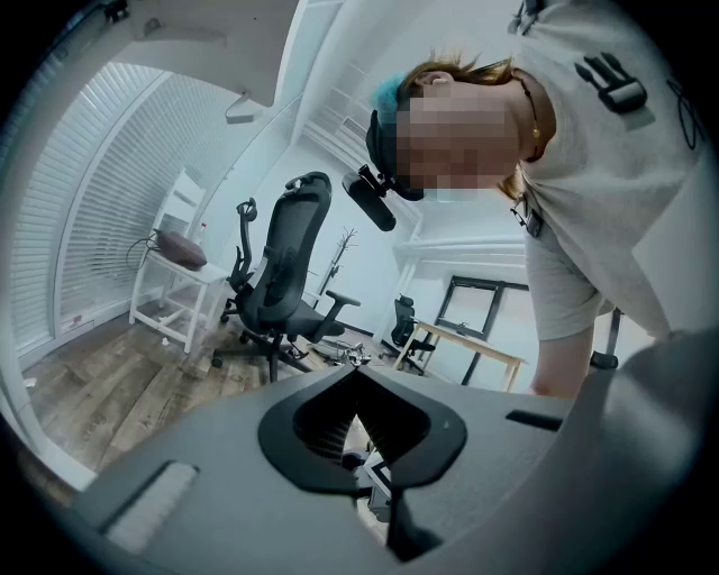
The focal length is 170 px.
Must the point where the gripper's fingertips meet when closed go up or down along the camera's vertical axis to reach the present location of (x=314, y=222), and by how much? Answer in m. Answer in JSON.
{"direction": "up", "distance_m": 0.293}

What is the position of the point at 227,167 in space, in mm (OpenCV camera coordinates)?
(-1147, -968, 1046)

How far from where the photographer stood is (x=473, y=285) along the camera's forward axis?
2.762m

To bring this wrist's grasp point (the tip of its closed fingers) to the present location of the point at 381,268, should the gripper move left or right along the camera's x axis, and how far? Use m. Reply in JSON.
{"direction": "right", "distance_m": 0.429}

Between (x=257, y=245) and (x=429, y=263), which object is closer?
(x=257, y=245)

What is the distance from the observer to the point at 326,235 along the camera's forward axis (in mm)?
3035

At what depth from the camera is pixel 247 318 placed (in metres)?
0.666

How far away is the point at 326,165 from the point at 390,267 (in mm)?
2583

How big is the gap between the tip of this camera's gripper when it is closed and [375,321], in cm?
376.8

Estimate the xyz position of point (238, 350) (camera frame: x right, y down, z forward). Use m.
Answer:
(-0.679, 0.387, 0.768)

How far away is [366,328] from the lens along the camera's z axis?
11.978 ft

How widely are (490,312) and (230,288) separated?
13.369 ft

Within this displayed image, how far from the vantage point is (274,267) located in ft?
2.519

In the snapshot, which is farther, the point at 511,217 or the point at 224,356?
the point at 511,217

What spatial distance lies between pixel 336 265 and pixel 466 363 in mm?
2858

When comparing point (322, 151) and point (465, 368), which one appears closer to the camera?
point (465, 368)

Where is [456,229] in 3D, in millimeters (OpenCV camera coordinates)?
(1952, -1060, 3127)

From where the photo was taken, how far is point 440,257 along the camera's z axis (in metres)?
3.228

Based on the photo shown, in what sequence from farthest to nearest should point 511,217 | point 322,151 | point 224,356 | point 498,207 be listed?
point 322,151 → point 498,207 → point 511,217 → point 224,356

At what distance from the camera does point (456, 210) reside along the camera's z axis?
3325mm

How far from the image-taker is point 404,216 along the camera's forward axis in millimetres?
3984

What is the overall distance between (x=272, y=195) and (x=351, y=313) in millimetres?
2652

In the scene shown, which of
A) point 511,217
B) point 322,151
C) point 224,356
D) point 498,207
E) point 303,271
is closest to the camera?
point 303,271

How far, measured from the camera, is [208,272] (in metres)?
0.757

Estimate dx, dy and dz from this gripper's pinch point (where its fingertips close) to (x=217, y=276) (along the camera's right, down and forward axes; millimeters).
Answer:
(-823, -77, 669)

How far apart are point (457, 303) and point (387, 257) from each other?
5.909ft

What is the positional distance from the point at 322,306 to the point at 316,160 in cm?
283.6
